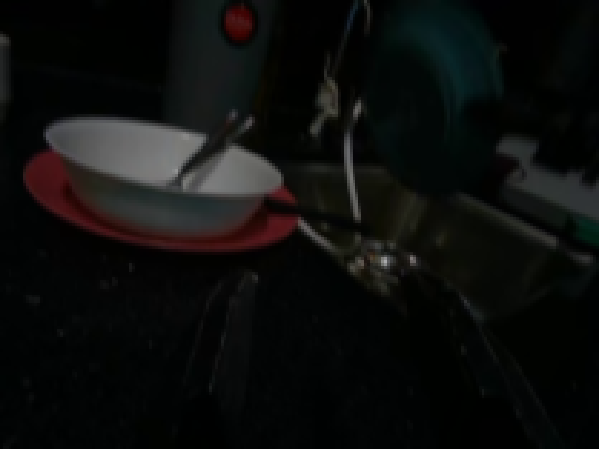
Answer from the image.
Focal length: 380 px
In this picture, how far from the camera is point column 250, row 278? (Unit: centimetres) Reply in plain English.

The depth is 10.3 cm.

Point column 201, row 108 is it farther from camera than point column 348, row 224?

yes

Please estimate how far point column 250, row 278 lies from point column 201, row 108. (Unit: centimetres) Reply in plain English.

About 38.3 cm, straight-line.

